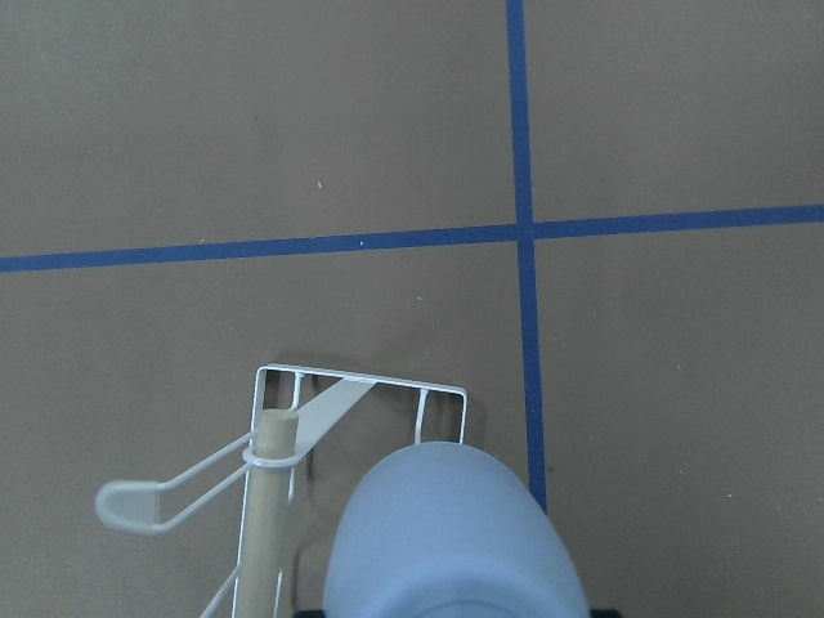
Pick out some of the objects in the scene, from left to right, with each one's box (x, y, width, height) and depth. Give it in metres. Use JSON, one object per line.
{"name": "white wire rack", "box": [95, 364, 372, 254], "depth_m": 0.206}
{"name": "beige cylindrical rod", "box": [234, 409, 65, 209], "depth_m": 0.198}

